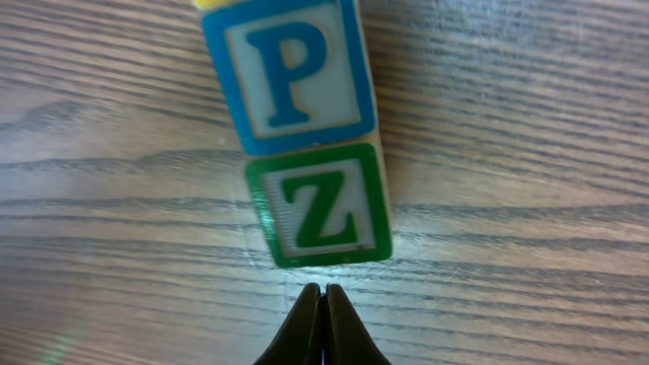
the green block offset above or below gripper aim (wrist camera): up by 4 centimeters
